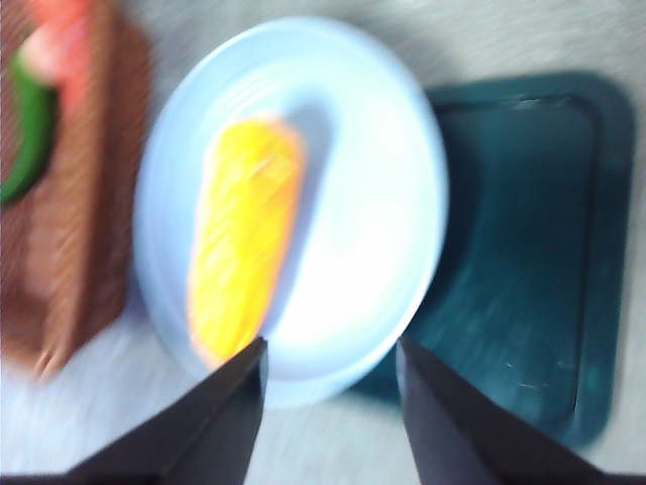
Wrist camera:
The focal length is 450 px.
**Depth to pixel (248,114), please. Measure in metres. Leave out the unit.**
0.280

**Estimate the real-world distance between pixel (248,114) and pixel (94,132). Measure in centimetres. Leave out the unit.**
9.6

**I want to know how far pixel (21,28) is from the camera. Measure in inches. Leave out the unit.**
15.4

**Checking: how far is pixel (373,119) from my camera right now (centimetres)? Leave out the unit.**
23.3

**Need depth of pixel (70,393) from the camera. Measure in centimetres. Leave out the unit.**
36.9

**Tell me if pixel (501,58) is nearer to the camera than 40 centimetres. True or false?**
true

